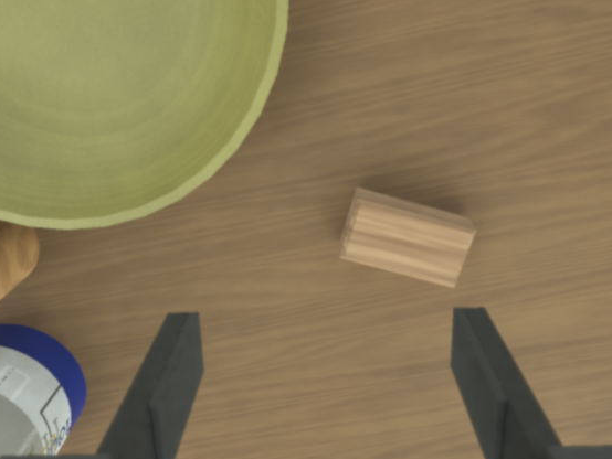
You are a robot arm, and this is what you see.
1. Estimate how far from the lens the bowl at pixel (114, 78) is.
~7.5 inches.
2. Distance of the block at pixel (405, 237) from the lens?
~7.6 inches.
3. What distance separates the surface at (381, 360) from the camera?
~8.9 inches.
